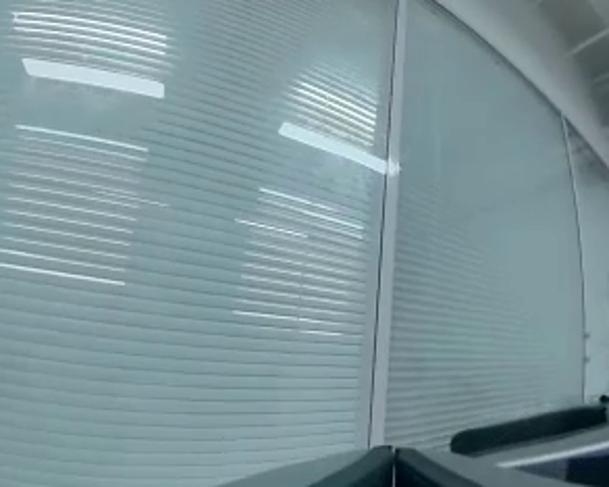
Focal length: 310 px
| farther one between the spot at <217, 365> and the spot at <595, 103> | the spot at <595, 103> |
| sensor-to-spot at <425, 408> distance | 25 in |
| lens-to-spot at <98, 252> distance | 20 in |
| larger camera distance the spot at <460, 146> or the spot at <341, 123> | the spot at <460, 146> |
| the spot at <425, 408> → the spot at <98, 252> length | 29 in |
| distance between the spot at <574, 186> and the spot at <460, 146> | 36 in |
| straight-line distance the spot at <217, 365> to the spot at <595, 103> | 119 in |
